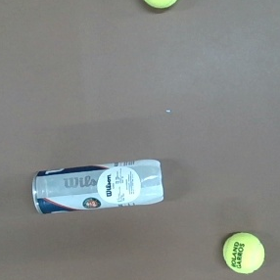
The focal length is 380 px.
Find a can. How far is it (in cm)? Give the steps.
Location: (99, 188)
Edges: (31, 193), (162, 180)
Apparent size = sqrt((162 - 31)^2 + (193 - 180)^2) = 132 px
Actual size: about 21.4 cm
Depth = focal length * actual size / apparent size = 380 * 21.4 / 132 = 61.6 cm
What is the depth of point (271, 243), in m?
0.680
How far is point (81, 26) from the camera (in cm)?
64.3
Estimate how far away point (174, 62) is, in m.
0.642
